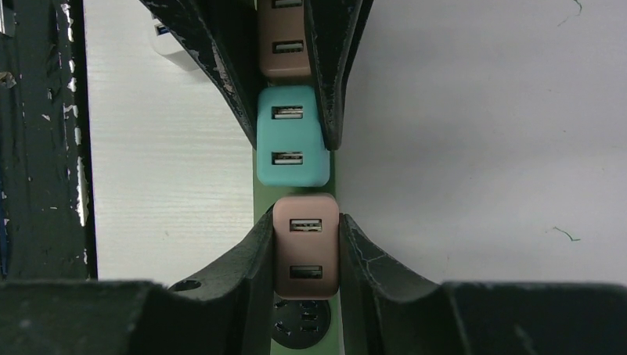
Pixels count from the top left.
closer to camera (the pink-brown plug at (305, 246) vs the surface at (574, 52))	pink-brown plug at (305, 246)
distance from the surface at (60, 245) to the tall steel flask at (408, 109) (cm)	not visible
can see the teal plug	YES
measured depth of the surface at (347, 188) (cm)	21.5
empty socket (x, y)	(302, 321)
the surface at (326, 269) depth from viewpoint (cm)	12.8
